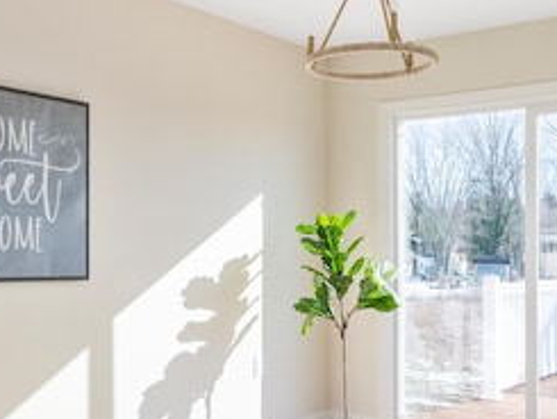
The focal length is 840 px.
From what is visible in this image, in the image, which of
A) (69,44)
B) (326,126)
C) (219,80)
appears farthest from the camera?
(326,126)

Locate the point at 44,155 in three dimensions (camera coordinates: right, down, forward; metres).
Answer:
(-1.04, -0.23, 3.73)

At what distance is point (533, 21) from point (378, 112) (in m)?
1.12

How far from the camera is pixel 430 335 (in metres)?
5.42

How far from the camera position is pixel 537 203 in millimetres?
5020

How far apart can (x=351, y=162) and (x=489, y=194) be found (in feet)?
3.18

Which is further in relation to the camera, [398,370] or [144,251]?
[398,370]

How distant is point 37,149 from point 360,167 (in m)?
2.53

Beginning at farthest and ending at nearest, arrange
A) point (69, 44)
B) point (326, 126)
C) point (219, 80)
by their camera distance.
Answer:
point (326, 126) → point (219, 80) → point (69, 44)

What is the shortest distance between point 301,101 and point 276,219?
83cm

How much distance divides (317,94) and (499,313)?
6.13ft

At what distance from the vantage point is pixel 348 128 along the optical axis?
573 cm

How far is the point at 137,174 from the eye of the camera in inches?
169

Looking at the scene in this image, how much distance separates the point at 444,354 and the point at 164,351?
191cm

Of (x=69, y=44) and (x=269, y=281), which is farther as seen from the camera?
(x=269, y=281)

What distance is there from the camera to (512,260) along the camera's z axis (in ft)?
16.7

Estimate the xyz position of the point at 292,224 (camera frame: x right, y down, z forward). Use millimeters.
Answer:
(85, 99, 5434)

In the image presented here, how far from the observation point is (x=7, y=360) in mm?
3595

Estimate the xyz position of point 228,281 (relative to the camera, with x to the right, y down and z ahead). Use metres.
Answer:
(-0.29, 0.42, 4.89)

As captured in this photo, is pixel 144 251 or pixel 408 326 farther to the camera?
pixel 408 326

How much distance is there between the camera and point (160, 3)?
4475mm

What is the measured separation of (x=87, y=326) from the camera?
13.0 feet

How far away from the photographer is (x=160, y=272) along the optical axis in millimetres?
4410
